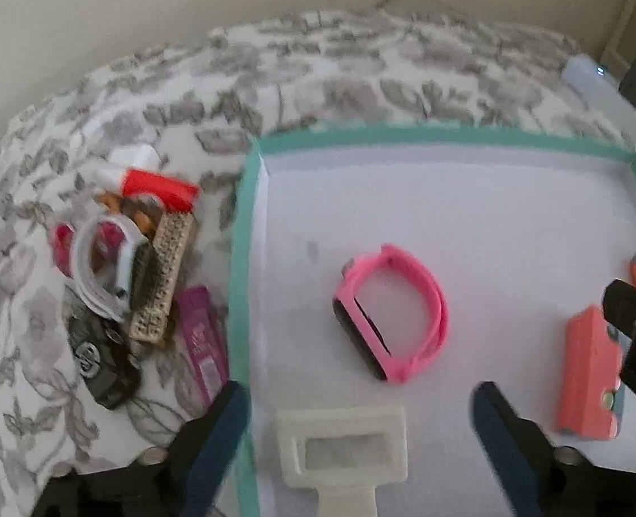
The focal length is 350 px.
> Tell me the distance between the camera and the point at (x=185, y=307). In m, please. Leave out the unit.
0.178
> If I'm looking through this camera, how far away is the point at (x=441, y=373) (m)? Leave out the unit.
0.155
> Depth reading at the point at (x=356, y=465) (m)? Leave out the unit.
0.140
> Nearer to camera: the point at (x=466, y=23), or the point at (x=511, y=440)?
point at (x=511, y=440)
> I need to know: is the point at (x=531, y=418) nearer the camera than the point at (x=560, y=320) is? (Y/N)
Y
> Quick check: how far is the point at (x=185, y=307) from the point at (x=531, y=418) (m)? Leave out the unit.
0.193
